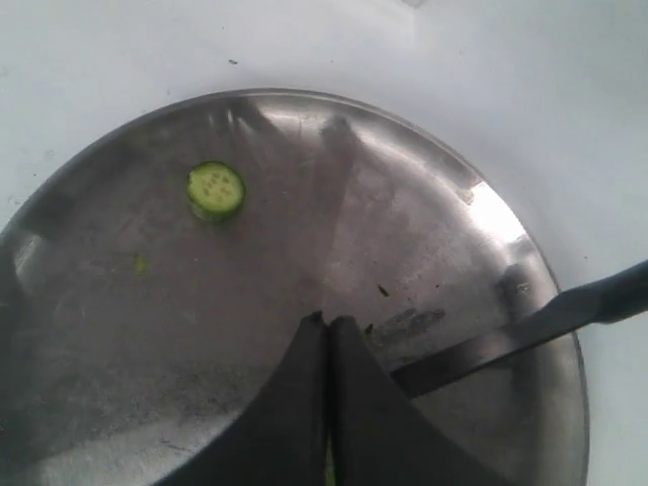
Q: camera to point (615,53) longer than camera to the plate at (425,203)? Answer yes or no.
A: Yes.
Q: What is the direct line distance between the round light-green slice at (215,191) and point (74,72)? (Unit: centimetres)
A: 8.9 centimetres.
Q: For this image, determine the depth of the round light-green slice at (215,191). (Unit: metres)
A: 0.223 metres.
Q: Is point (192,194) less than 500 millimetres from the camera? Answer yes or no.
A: Yes.
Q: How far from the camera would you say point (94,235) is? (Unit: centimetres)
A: 21.3 centimetres.
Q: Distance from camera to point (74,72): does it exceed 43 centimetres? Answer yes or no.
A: No.
